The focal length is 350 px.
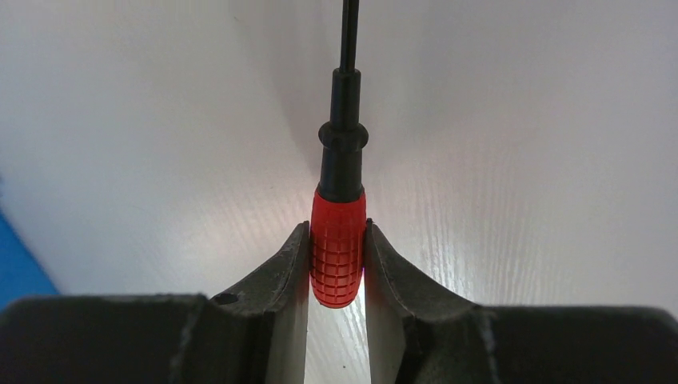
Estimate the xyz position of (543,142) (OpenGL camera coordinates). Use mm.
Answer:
(92, 23, -157)

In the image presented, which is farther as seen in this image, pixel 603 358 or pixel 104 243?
pixel 104 243

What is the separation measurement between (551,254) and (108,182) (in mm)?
238

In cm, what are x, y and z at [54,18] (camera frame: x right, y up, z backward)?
(-11.0, 6.7, -13.1)

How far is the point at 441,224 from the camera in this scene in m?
0.182

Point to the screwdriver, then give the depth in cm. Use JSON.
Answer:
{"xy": [342, 160], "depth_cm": 11.6}

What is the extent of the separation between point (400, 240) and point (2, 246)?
0.209m

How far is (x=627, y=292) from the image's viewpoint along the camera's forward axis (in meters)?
0.208

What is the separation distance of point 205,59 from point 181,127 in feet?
0.110

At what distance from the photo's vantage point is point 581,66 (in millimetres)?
140

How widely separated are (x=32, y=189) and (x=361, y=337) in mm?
203

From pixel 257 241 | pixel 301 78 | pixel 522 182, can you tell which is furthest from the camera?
pixel 257 241

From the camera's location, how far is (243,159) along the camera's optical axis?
0.533 feet

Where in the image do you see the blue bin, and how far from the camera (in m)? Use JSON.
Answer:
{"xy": [12, 268], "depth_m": 0.182}

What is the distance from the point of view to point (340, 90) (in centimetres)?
10.8

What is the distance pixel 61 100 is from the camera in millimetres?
148

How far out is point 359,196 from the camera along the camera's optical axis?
0.126m

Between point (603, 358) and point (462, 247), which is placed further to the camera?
point (462, 247)

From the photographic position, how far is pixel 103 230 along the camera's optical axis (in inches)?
7.27
